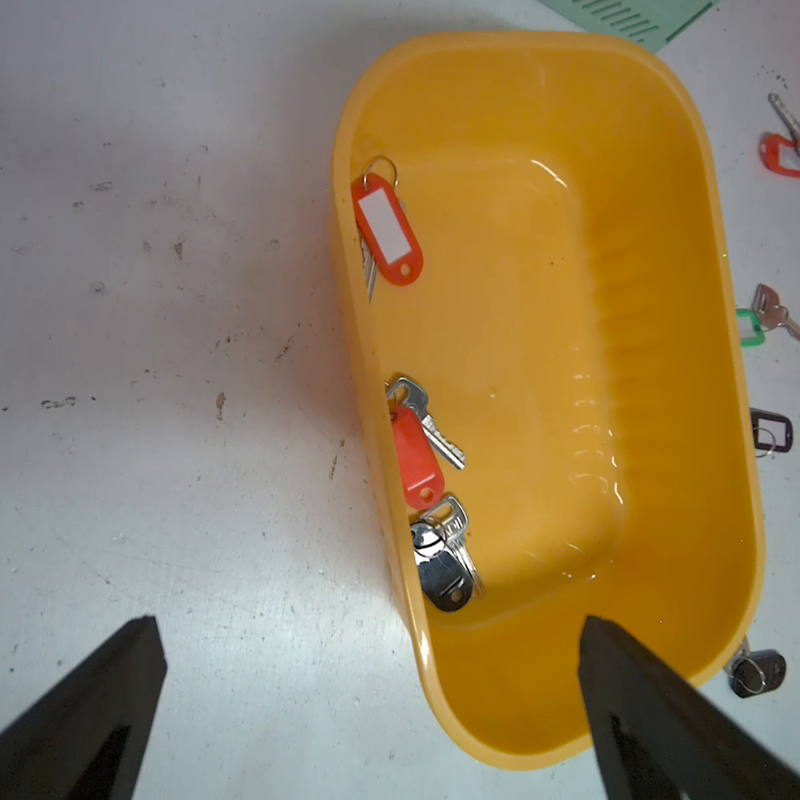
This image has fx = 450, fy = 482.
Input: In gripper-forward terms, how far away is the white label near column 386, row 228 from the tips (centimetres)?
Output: 15
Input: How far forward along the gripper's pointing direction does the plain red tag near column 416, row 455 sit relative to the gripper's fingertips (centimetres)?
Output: 11
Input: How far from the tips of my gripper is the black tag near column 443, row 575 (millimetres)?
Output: 130
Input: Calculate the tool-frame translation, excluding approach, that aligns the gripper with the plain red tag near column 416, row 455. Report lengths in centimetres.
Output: right: 2 and down: 3
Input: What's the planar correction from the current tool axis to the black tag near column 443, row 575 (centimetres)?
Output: right: 4 and down: 8
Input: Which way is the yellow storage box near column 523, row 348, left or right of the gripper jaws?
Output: right
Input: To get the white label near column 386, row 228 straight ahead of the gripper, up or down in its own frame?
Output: up
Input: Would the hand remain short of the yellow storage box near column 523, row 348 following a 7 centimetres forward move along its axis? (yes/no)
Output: Yes.
